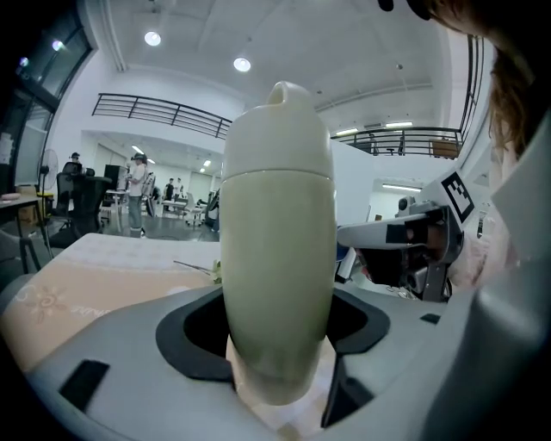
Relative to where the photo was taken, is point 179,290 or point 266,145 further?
point 179,290

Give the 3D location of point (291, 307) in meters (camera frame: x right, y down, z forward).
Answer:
(0.009, 0.050, 0.065)

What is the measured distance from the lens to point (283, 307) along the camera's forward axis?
0.065m

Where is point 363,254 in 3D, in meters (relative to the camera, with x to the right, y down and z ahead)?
(0.116, 0.045, 0.150)

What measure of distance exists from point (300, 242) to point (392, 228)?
0.379 feet

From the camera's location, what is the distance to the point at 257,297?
66mm

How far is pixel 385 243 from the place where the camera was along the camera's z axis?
111mm

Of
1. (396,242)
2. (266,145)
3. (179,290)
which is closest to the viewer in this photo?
(266,145)

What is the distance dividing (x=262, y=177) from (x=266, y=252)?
4.0 cm

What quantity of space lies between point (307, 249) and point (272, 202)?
31 mm

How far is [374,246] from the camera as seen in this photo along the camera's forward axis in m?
0.121

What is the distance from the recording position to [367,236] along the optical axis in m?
0.128

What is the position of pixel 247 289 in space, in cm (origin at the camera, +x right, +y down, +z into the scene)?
(-1.6, 3.9, 6.7)

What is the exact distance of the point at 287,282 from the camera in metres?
0.065

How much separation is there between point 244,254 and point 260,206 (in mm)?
27

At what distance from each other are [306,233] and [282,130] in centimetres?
5.9

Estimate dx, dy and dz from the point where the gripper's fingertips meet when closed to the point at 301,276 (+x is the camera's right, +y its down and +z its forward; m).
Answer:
(0.006, -0.023, -0.044)

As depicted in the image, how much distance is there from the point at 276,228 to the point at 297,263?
2.2 centimetres

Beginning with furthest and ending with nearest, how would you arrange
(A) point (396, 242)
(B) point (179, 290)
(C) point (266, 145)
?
(B) point (179, 290), (A) point (396, 242), (C) point (266, 145)

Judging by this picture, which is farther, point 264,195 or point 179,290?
point 179,290

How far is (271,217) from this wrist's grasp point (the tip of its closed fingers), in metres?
0.071

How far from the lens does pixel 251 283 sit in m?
0.066

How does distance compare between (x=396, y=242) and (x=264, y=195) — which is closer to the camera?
(x=264, y=195)

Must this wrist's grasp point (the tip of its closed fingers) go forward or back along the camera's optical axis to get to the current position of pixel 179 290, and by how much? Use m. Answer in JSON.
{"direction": "forward", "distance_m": 0.132}

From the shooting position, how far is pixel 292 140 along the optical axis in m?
0.065

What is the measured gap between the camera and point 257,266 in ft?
0.217

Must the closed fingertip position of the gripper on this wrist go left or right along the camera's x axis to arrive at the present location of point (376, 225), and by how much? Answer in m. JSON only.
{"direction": "right", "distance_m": 0.102}
